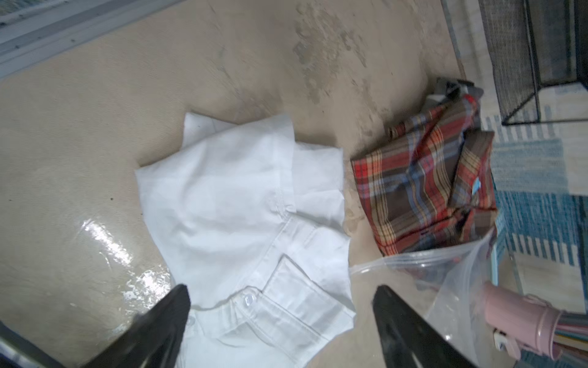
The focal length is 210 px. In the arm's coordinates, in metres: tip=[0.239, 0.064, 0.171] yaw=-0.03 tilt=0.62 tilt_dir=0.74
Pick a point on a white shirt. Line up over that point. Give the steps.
White shirt: at (242, 207)
Going straight down, the gripper lands at: (229, 225)
Gap right in the image ≈ 0.013 m
Gap up in the image ≈ 0.017 m
Image right, in the arm's axes = (cos(yaw), sin(yaw)) = (cos(-0.03), sin(-0.03)) = (1.000, -0.030)
Image up, in the arm's axes = (-sin(yaw), cos(yaw)) = (0.030, 1.000)
Move = gap right × image right + gap up × image up = 0.013 × (1.000, -0.030) + 0.017 × (0.030, 1.000) = (0.014, 0.017) m
Goal = tip + move = (0.239, 0.064) + (0.014, 0.017) = (0.253, 0.081) m
Distance to move = √(0.014² + 0.017²) = 0.022 m
Lined up before moving (within 0.02 m)? 0.022 ≥ 0.02, so no
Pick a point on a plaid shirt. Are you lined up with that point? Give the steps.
Plaid shirt: at (423, 188)
Going straight down, the gripper lands at: (229, 225)
Gap right in the image ≈ 0.282 m
Gap up in the image ≈ 0.025 m
Image right, in the arm's axes = (cos(yaw), sin(yaw)) = (cos(-0.03), sin(-0.03)) = (1.000, -0.030)
Image up, in the arm's axes = (-sin(yaw), cos(yaw)) = (0.030, 1.000)
Move = gap right × image right + gap up × image up = 0.282 × (1.000, -0.030) + 0.025 × (0.030, 1.000) = (0.283, 0.017) m
Goal = tip + move = (0.239, 0.064) + (0.283, 0.017) = (0.522, 0.081) m
Distance to move = √(0.283² + 0.017²) = 0.284 m
Lined up (within 0.02 m)? 0.284 ≥ 0.02, so no
